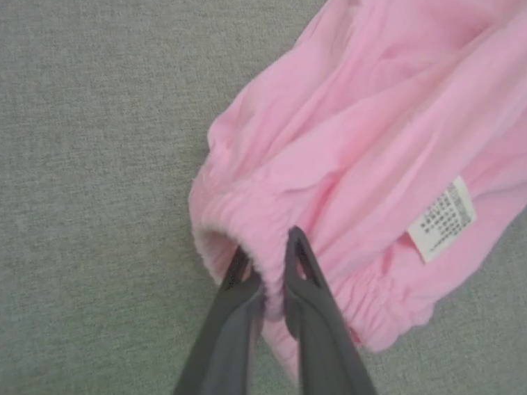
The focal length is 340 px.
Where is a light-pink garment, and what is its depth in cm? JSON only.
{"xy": [448, 76], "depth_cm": 16.7}
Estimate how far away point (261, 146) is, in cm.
15.0
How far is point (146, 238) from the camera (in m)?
0.152
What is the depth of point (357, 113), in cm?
15.6
